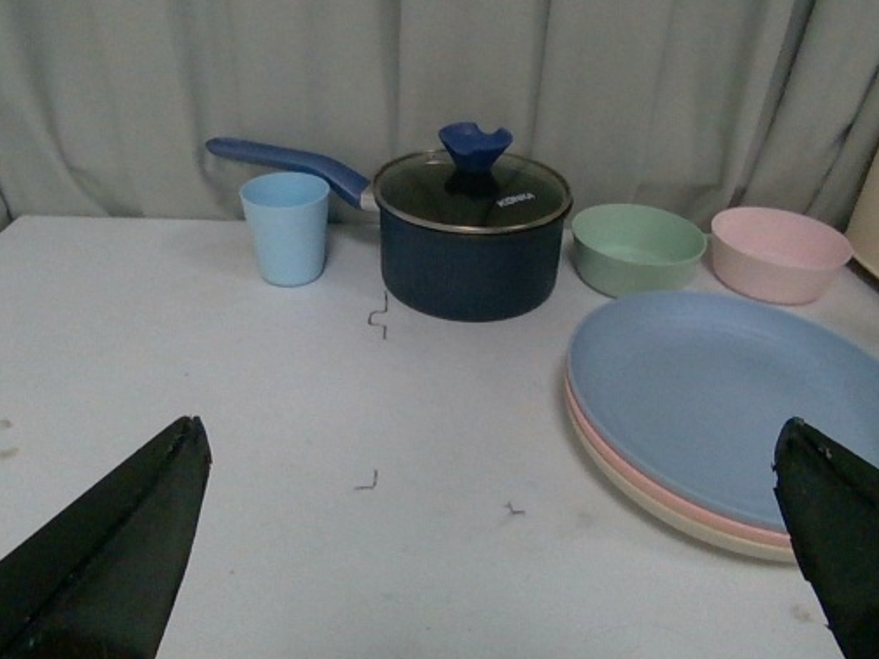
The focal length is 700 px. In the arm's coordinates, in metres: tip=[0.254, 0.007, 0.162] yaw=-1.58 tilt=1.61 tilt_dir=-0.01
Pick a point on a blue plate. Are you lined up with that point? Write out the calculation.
Blue plate: pixel (691, 380)
Where the gripper would land if it went straight down: below the image
Gap right in the image ≈ 0.199 m
Gap up in the image ≈ 0.328 m
Image right, in the arm's axes = (cos(yaw), sin(yaw)) = (cos(-1.58), sin(-1.58)) = (-0.009, -1.000)
Image up, in the arm's axes = (-sin(yaw), cos(yaw)) = (1.000, -0.009)
Move = gap right × image right + gap up × image up = 0.199 × (-0.009, -1.000) + 0.328 × (1.000, -0.009) = (0.326, -0.202) m
Target = tip + move = (0.254, 0.007) + (0.326, -0.202) = (0.580, -0.195) m
Distance to move = √(0.326² + (-0.202)²) = 0.384 m
Lined up (within 0.02 m)? 0.384 ≥ 0.02, so no
